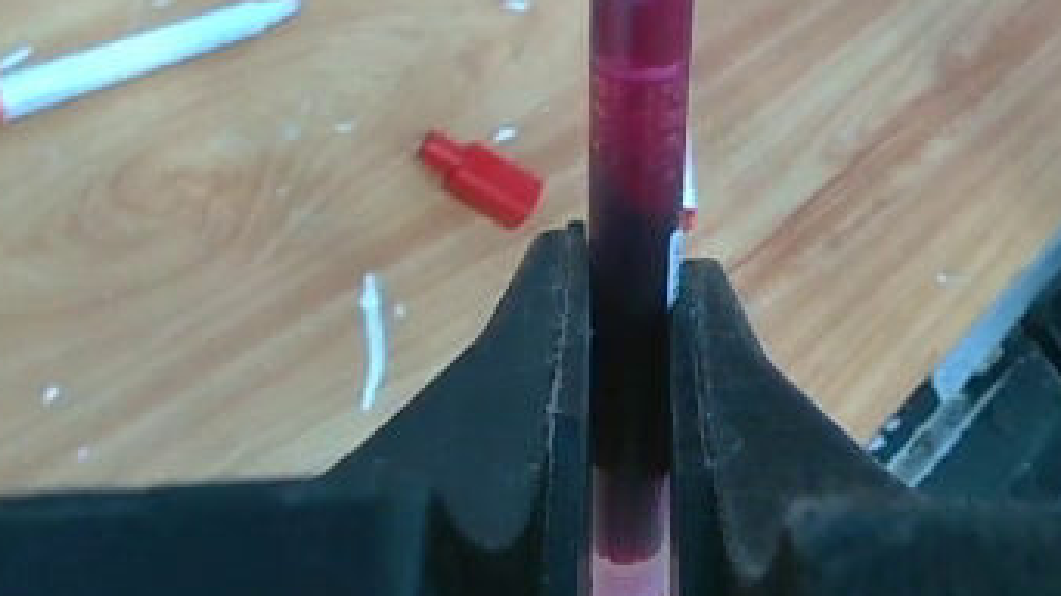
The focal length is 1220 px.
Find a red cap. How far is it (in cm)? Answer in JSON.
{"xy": [482, 178], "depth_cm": 32.1}
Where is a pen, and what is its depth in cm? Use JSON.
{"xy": [76, 76], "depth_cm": 27.8}
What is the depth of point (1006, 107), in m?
0.47
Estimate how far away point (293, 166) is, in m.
0.31
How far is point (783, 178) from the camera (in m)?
0.39
